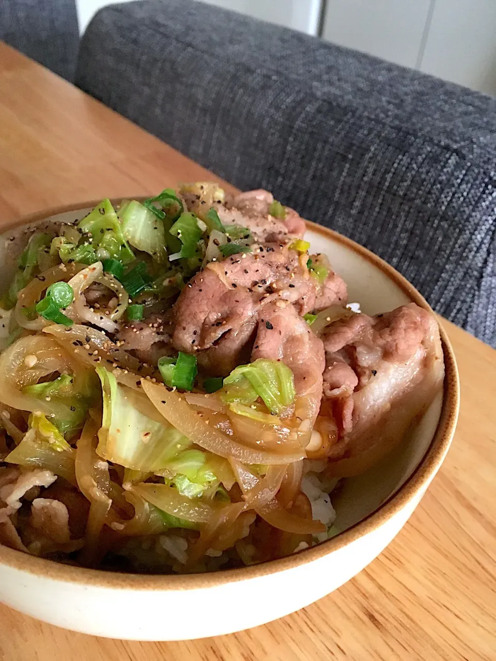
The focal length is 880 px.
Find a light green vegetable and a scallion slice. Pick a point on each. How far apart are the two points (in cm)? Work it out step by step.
Light green vegetable: pixel (134, 431), depth: about 25.5 cm
Scallion slice: pixel (56, 302), depth: about 26.4 cm
Offset in the image plane: about 4.5 cm
Depth offset = 26.4 - 25.5 = 0.9 cm
Total distance = sqrt(offset in the image plane^2 + depth offset^2) = sqrt(4.5^2 + 0.9^2) = 4.6 cm
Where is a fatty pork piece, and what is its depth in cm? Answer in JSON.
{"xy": [242, 302], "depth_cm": 27.3}
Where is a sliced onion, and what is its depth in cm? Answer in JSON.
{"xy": [205, 430], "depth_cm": 25.4}
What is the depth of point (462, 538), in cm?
29.7
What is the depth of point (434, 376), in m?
0.285
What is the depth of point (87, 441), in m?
0.259
